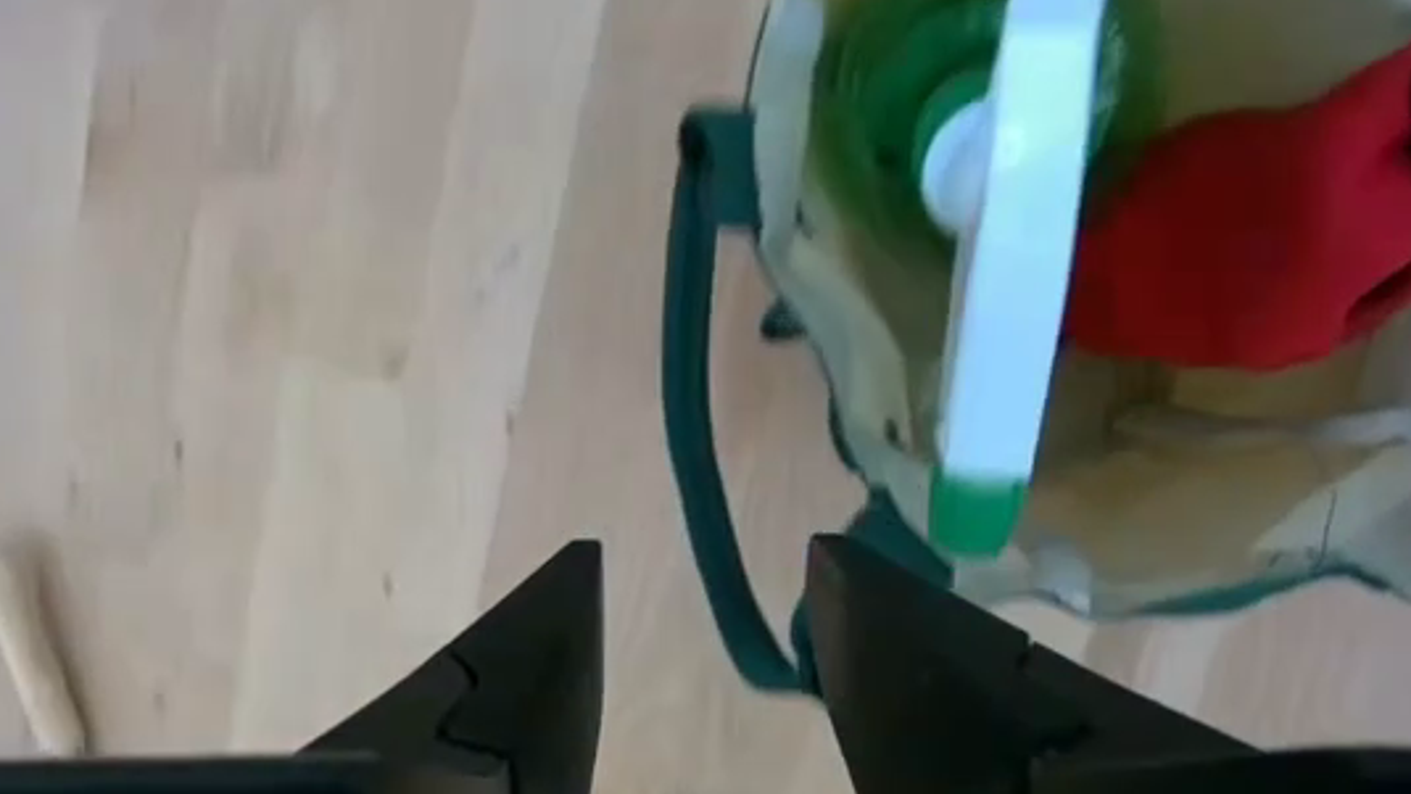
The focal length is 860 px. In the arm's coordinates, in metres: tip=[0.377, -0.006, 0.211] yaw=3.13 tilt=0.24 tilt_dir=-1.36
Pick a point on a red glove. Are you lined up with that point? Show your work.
Red glove: pixel (1259, 212)
Going straight down, the gripper lands at: (682, 435)
Offset right in the picture ≈ 0.121 m
Offset up in the picture ≈ 0.054 m
Picture right, in the arm's axes = (cos(yaw), sin(yaw)) = (cos(3.13), sin(3.13)) = (-1.000, 0.012)
Picture up, in the arm's axes = (-sin(yaw), cos(yaw)) = (-0.012, -1.000)
Move = offset right * picture right + offset up * picture up = 0.121 * (-1.000, 0.012) + 0.054 * (-0.012, -1.000) = (-0.122, -0.053) m
Goal = tip + move = (0.377, -0.006) + (-0.122, -0.053) = (0.255, -0.059) m
Distance to move = sqrt((-0.122)^2 + (-0.053)^2) = 0.133 m
Lined up (within 0.02 m)? 0.133 >= 0.02, so no
